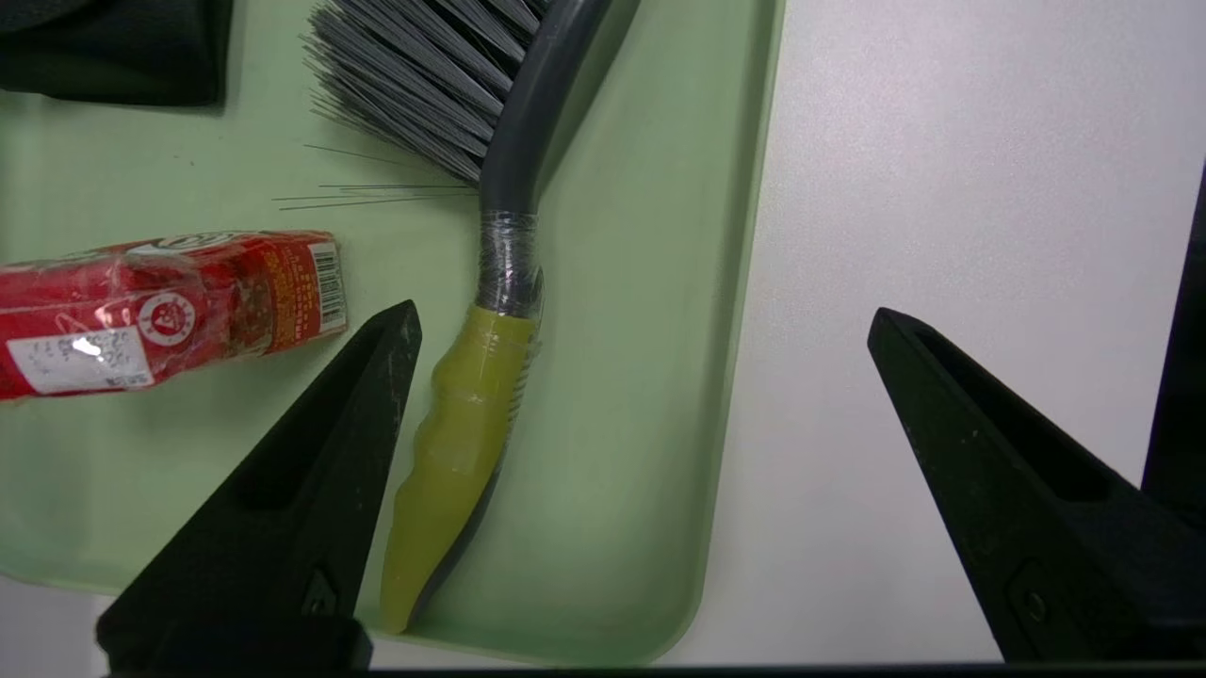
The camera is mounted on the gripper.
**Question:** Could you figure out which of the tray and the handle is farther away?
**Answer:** the tray

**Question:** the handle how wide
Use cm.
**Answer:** 2.4 cm

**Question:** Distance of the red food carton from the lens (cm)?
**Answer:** 12.6 cm

